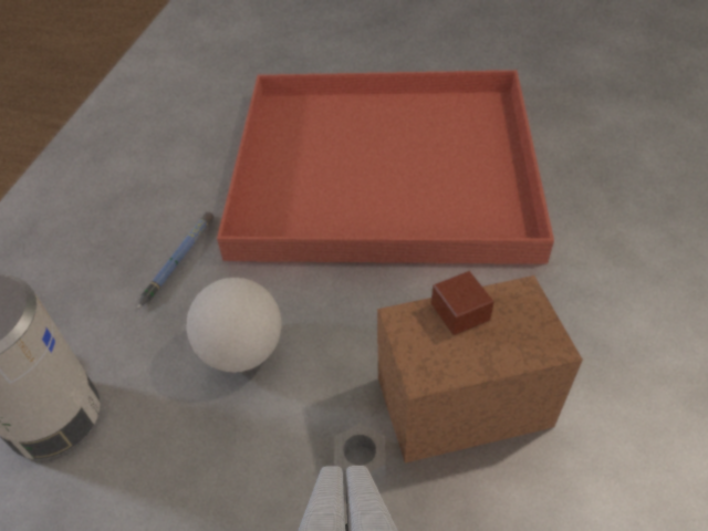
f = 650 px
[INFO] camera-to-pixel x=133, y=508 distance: 0.408 m
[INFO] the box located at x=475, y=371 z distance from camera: 0.372 m
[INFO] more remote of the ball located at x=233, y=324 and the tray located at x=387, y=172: The tray
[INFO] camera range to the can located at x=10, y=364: 0.356 m
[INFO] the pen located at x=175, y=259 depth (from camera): 0.538 m
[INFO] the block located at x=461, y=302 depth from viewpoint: 0.379 m
